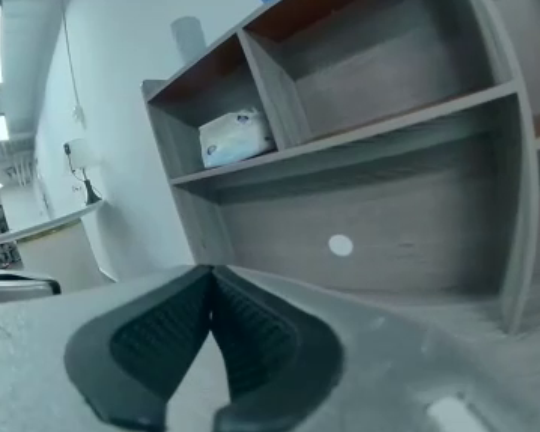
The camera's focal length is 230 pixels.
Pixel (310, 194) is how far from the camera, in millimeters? It's 480mm away.
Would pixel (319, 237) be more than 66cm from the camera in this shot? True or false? false
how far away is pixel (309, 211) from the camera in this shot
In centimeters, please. I'd estimate 49.8cm.
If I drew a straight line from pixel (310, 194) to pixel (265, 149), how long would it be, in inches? Around 5.6in, point to point.
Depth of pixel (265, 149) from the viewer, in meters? The depth is 0.399m.
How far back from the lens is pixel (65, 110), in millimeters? The depth is 1126mm.
